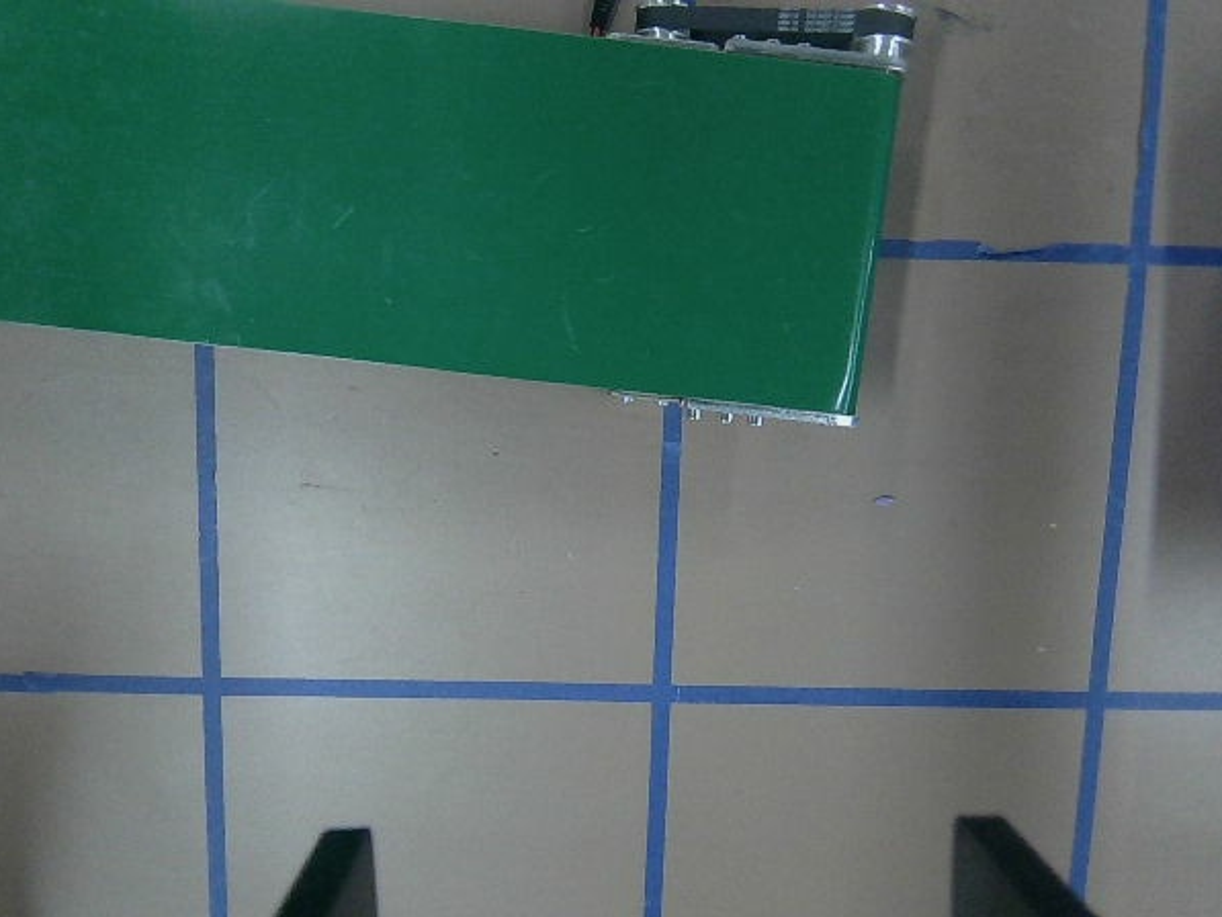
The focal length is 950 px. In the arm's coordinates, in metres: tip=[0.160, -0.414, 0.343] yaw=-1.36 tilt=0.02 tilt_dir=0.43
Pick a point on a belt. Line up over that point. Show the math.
Belt: at (398, 185)
Where the gripper would land: (613, 548)
Offset right in the image ≈ -0.093 m
Offset up in the image ≈ 0.175 m
Image right, in the arm's axes = (cos(yaw), sin(yaw)) = (cos(-1.36), sin(-1.36)) = (0.209, -0.978)
Image up, in the arm's axes = (-sin(yaw), cos(yaw)) = (0.978, 0.209)
Move = offset right * image right + offset up * image up = -0.093 * (0.209, -0.978) + 0.175 * (0.978, 0.209) = (0.152, 0.128) m
Goal = tip + move = (0.160, -0.414) + (0.152, 0.128) = (0.312, -0.286) m
Length of the move = sqrt(0.152^2 + 0.128^2) = 0.199 m
Already lined up (within 0.02 m)? 0.199 >= 0.02, so no
